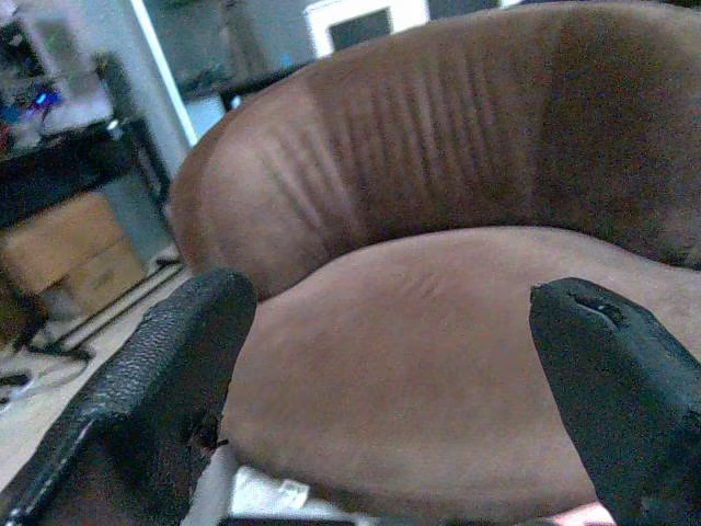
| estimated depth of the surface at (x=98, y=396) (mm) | 59 |
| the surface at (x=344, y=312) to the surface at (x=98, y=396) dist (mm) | 561 |
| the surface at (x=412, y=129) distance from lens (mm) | 809 |
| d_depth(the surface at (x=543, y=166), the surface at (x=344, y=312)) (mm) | 110 |
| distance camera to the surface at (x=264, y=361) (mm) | 585 |
